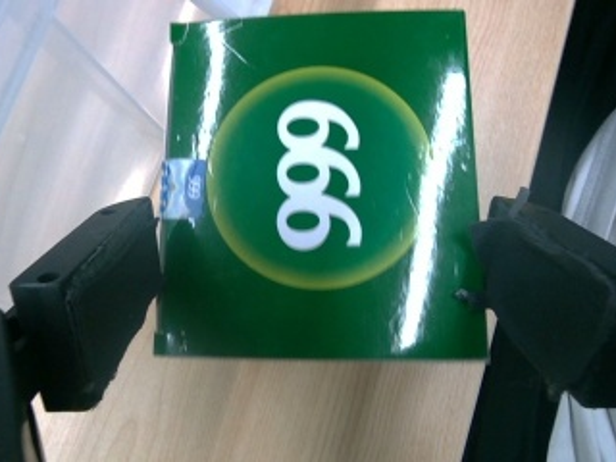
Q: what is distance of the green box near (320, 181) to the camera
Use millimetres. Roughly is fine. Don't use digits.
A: One hundred seven millimetres
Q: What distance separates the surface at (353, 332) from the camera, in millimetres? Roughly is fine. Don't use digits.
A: One hundred one millimetres
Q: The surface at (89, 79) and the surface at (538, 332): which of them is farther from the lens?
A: The surface at (89, 79)
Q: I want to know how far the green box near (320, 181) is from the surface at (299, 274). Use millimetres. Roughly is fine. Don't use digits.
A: Twenty-four millimetres
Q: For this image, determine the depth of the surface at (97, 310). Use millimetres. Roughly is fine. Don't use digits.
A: Seventy-three millimetres
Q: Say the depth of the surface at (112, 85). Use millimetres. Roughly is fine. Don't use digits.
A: One hundred ninety millimetres
